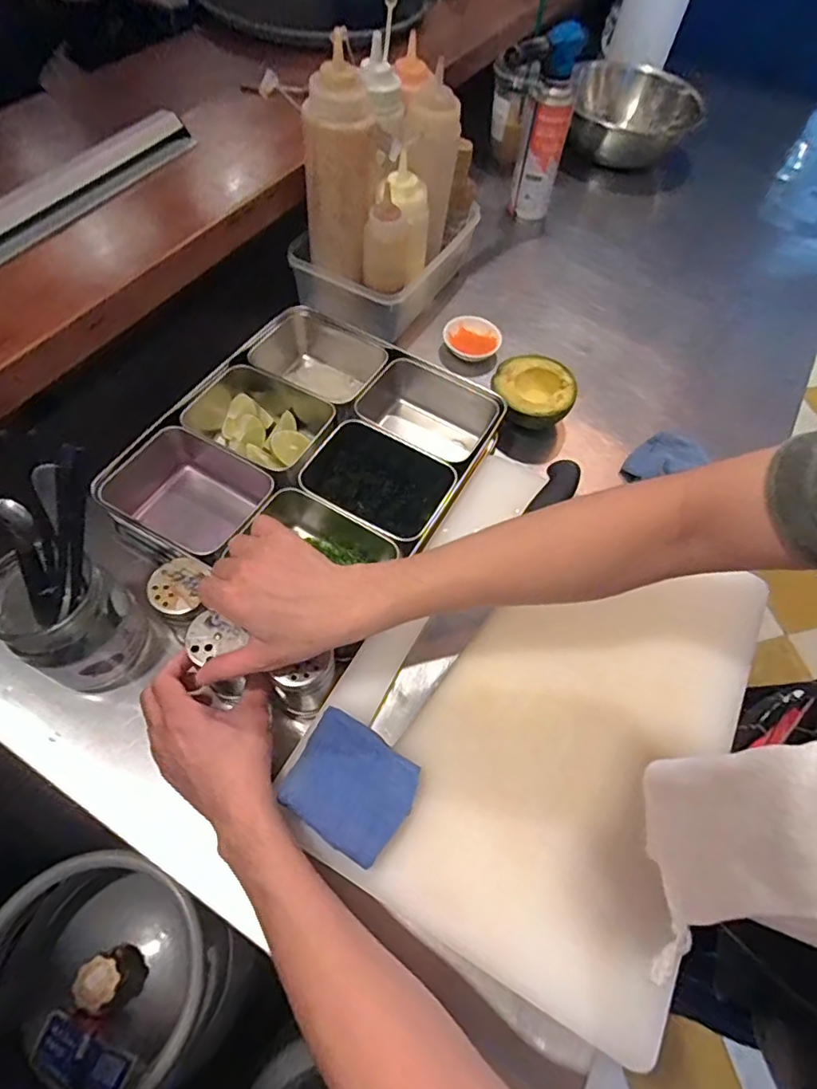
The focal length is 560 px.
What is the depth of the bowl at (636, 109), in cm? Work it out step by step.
Edges: (572, 116), (704, 115)
Physical size ≈ 23.5 cm
Size in pixels = √((704 - 572)² + (116 - 115)²) = 132 px
Distance from the camera = focal length · physical size / size in pixels = 560 · 23.5 / 132 = 99.7 cm
